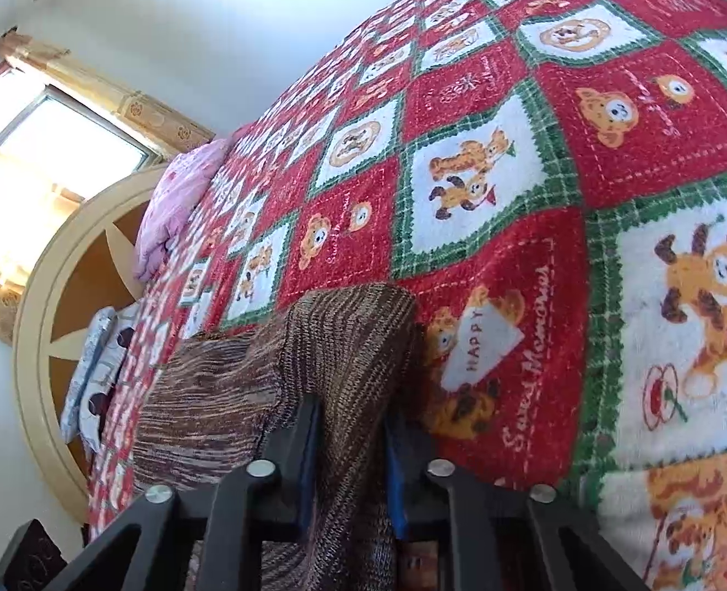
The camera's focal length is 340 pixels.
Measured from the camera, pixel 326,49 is 153.2 cm away.
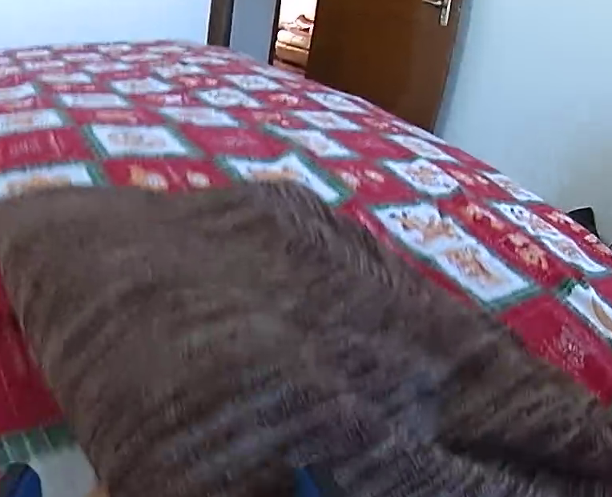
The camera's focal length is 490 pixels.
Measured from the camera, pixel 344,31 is 264.7 cm away.
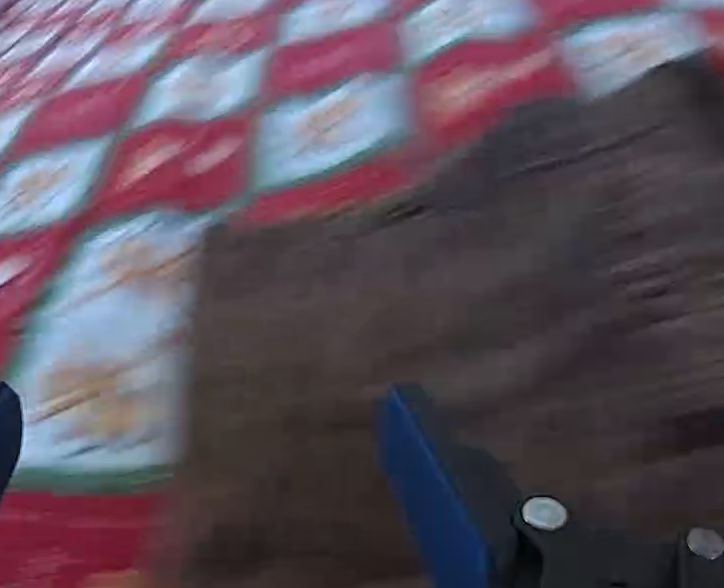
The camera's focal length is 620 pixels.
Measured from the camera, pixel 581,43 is 33.6 cm away.
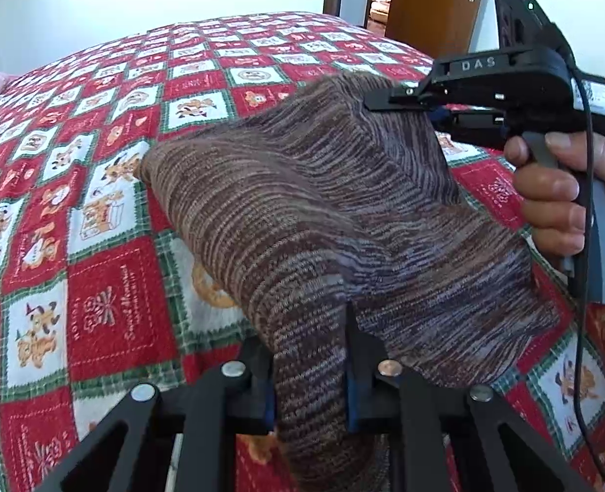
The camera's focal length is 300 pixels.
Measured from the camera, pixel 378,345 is 9.2 cm away.
